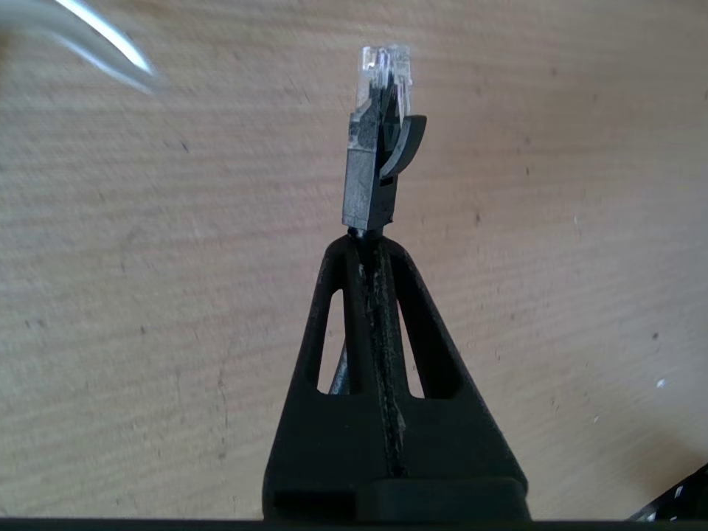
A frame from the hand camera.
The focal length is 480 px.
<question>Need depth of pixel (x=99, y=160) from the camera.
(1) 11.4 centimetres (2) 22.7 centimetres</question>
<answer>(1)</answer>
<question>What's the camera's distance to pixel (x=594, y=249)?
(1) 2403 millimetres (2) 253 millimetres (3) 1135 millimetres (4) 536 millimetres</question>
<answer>(2)</answer>
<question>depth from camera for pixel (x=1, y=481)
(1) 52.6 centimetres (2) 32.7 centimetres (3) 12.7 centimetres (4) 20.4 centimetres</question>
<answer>(3)</answer>
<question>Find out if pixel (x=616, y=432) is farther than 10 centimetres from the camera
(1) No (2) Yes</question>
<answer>(2)</answer>
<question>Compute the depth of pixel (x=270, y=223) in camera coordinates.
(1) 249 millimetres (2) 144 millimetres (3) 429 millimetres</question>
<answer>(2)</answer>
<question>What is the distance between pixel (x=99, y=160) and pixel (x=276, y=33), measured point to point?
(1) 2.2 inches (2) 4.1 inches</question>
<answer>(1)</answer>
